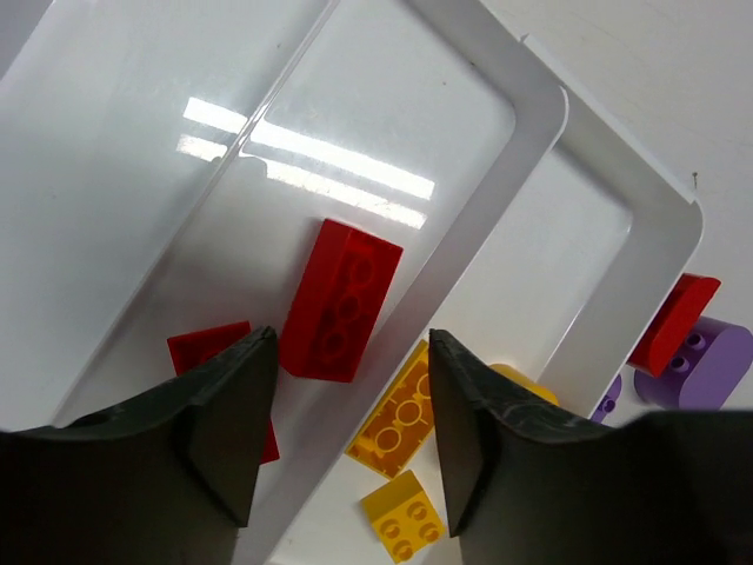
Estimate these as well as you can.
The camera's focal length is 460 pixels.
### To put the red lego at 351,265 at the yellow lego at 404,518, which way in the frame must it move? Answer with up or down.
Down.

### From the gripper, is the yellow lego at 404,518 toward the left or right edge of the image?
Right.

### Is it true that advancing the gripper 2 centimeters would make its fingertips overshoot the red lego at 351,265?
No.

